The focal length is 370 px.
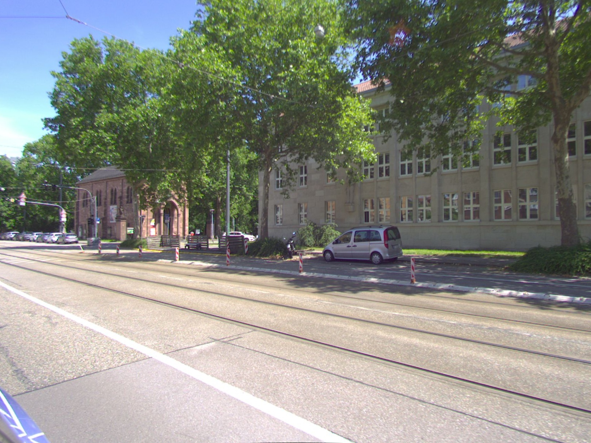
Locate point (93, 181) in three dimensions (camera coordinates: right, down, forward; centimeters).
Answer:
(-3277, -627, 6002)

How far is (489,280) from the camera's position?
38.4ft

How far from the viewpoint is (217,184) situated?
60071mm

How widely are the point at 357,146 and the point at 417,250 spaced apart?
27.8ft

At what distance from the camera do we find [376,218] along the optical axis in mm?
29530

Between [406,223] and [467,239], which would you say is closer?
[467,239]

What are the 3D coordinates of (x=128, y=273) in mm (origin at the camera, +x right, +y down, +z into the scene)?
(-6090, 1853, 13531)

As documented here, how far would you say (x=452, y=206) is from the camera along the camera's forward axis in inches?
1009

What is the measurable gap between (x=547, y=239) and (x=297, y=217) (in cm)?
1990

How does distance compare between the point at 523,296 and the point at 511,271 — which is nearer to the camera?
the point at 523,296

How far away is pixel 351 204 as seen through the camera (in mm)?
30587

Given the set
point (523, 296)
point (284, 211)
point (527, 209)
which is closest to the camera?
point (523, 296)

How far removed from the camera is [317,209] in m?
33.4

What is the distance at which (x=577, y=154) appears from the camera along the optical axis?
2553cm

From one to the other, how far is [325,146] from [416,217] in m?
8.75

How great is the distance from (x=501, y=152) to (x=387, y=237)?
1206 centimetres

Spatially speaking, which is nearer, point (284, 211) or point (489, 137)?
point (489, 137)

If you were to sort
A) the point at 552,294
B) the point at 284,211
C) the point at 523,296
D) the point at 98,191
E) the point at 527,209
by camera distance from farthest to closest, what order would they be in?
the point at 98,191 → the point at 284,211 → the point at 527,209 → the point at 552,294 → the point at 523,296

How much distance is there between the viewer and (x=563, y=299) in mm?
7592

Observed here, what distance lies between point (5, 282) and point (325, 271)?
10460 mm

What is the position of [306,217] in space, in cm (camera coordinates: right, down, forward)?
(105, -38, 3414)

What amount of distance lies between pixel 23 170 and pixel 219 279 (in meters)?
81.6

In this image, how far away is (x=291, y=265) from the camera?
1792 centimetres
